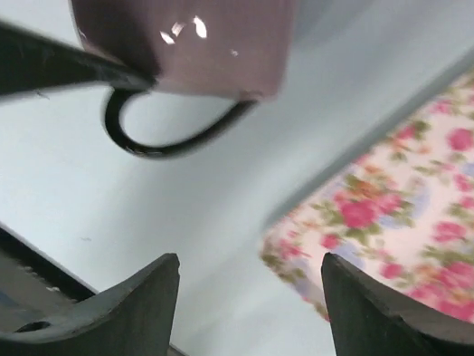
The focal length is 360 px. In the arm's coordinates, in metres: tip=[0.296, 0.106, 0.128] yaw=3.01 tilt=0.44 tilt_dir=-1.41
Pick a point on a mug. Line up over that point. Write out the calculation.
Mug: pixel (199, 47)
Where the gripper would land: (274, 168)
Offset right in the picture ~ -0.024 m
Offset up in the picture ~ 0.081 m
Picture right, in the arm's axes = (cos(yaw), sin(yaw)) = (cos(3.01), sin(3.01)) = (-0.991, 0.131)
Picture up, in the arm's axes = (-sin(yaw), cos(yaw)) = (-0.131, -0.991)
Move = offset right * picture right + offset up * picture up = -0.024 * (-0.991, 0.131) + 0.081 * (-0.131, -0.991) = (0.013, -0.083) m
Goal = tip + move = (0.296, 0.106) + (0.013, -0.083) = (0.309, 0.023) m
Distance to move = sqrt(0.013**2 + (-0.083)**2) = 0.084 m
Lined up already (within 0.02 m)? 0.084 >= 0.02, so no
